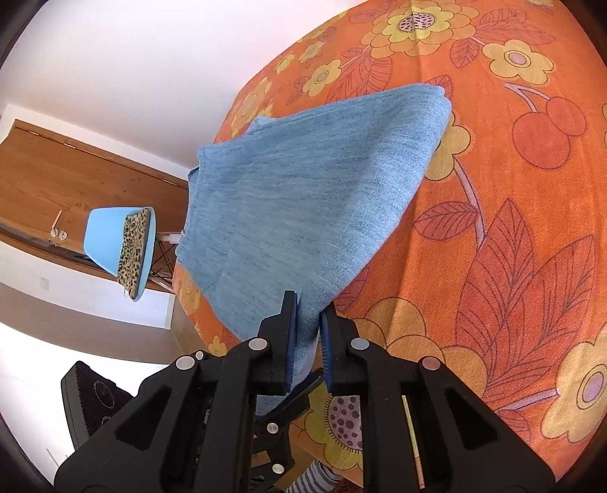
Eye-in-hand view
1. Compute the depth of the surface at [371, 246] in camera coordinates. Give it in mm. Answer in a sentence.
The depth of the surface at [371, 246] is 115 millimetres.
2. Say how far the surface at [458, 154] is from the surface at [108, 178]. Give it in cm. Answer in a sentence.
The distance separating the surface at [458, 154] and the surface at [108, 178] is roughly 182.2 centimetres.
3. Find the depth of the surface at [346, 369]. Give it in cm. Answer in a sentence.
Measured from the camera, the surface at [346, 369] is 7.2 centimetres away.
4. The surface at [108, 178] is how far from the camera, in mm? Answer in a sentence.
The surface at [108, 178] lies at roughly 1149 millimetres from the camera.
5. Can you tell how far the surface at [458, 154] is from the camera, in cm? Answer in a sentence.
The surface at [458, 154] sits 12.4 centimetres from the camera.
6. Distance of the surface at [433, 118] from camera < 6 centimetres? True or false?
False.
